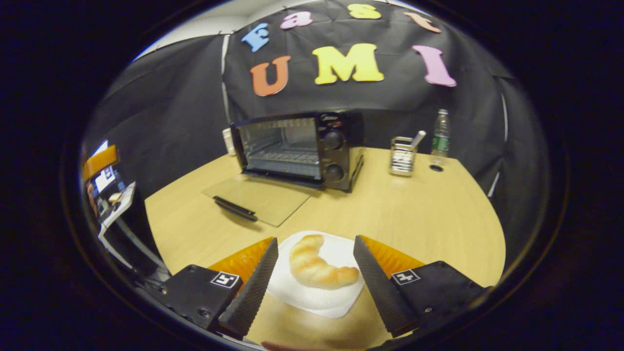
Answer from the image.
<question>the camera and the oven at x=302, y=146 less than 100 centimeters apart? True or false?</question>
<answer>True.</answer>
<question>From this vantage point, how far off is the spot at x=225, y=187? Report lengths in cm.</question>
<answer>Close to 42.6 centimeters.</answer>
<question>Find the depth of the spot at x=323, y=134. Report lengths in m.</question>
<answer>0.296 meters from the camera.</answer>
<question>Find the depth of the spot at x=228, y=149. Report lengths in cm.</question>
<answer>It's 71.4 centimeters away.</answer>
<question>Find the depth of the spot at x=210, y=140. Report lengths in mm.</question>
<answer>953 millimeters, roughly.</answer>
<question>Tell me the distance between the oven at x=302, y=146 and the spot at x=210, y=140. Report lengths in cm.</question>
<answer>It's about 85.7 centimeters.</answer>
